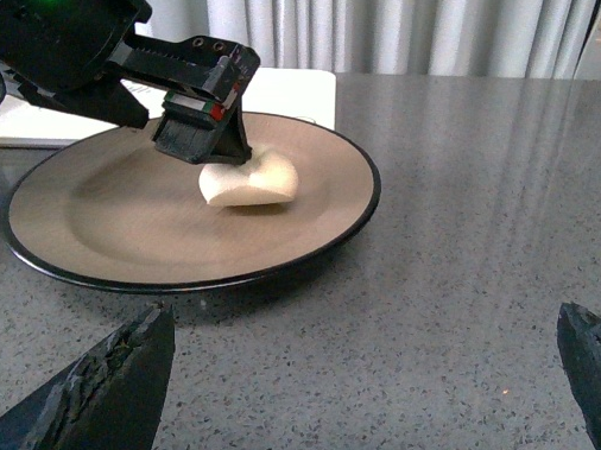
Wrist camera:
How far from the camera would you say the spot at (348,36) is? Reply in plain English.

The depth of the spot at (348,36) is 0.685 meters.

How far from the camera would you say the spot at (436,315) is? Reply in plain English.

The depth of the spot at (436,315) is 0.263 meters.

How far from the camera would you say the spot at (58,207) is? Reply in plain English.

The depth of the spot at (58,207) is 0.284 meters.

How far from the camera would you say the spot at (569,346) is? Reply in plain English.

The depth of the spot at (569,346) is 0.094 meters.

